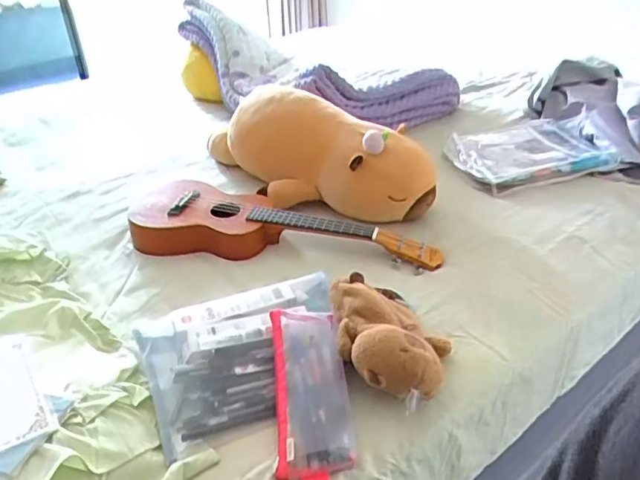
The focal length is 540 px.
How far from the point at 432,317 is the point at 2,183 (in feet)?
3.70

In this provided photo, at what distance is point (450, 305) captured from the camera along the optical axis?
891mm

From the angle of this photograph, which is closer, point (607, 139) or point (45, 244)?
point (45, 244)

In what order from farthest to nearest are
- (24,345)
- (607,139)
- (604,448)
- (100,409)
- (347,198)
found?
(607,139)
(347,198)
(24,345)
(100,409)
(604,448)

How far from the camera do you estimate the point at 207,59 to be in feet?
5.84

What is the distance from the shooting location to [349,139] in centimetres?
109.2

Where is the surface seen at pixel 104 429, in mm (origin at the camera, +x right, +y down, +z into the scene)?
(-257, 225, 644)

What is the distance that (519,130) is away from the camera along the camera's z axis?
1439mm

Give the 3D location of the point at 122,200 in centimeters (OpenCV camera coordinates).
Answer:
(-45.5, -9.0, 124.4)

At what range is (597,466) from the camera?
8.75 inches

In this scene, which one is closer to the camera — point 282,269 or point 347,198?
point 282,269

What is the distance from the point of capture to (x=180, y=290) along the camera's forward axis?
0.96 meters

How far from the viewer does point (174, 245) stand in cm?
106.6

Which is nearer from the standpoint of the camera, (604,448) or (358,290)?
(604,448)

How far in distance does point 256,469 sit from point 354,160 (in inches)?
23.75

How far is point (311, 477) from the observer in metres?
0.63

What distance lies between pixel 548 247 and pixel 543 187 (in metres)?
0.27

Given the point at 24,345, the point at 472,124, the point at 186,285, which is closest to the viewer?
the point at 24,345

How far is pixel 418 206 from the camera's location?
1096 mm

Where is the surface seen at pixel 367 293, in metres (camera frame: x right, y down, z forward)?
(0.073, 0.082, 0.826)

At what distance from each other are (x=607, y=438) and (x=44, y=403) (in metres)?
0.64

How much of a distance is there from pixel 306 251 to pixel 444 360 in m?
0.38

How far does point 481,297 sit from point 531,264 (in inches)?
6.06
